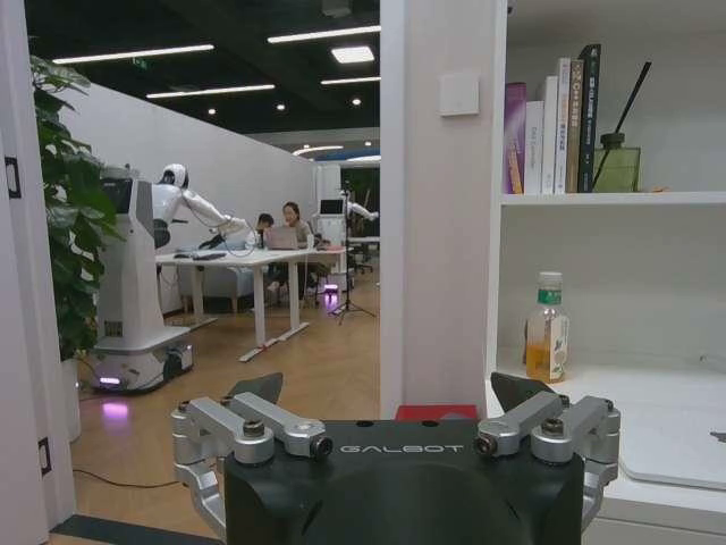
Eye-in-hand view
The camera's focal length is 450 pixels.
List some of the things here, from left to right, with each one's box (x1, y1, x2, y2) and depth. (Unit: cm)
1. green potted plant: [31, 57, 119, 441], 206.6 cm
2. white humanoid robot: [93, 165, 250, 393], 259.0 cm
3. silver laptop: [264, 227, 298, 250], 483.7 cm
4. black tripod: [329, 186, 375, 325], 484.9 cm
5. white light switch: [439, 73, 479, 117], 101.9 cm
6. purple book: [503, 83, 526, 194], 82.1 cm
7. white book: [524, 101, 544, 194], 81.6 cm
8. orange juice bottle: [525, 271, 569, 383], 80.6 cm
9. white book: [538, 76, 558, 194], 80.1 cm
10. white book: [554, 58, 571, 194], 78.7 cm
11. brown book: [566, 60, 584, 193], 78.4 cm
12. black book: [577, 44, 601, 193], 77.6 cm
13. green glass diffuser bottle: [594, 133, 641, 193], 84.4 cm

